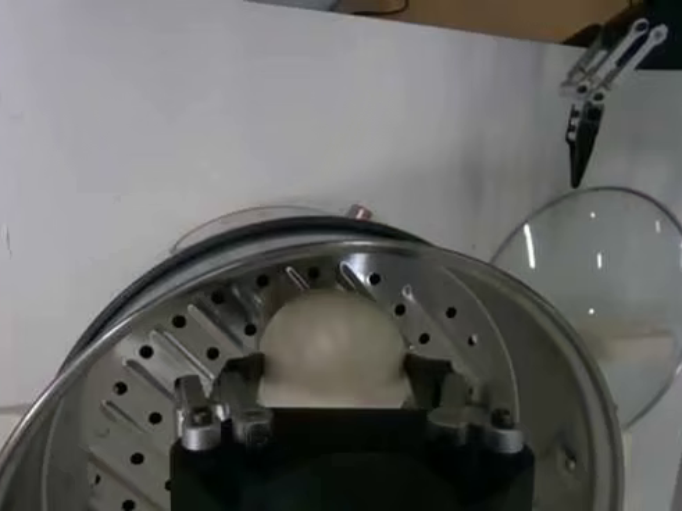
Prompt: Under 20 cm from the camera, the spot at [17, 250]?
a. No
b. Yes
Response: a

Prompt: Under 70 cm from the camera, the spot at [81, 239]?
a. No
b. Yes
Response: b

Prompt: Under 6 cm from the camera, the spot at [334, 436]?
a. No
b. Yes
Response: a

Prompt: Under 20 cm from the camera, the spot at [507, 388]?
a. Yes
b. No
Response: b

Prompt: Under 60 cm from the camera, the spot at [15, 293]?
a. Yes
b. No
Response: a

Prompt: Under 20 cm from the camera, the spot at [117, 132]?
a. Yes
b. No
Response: b

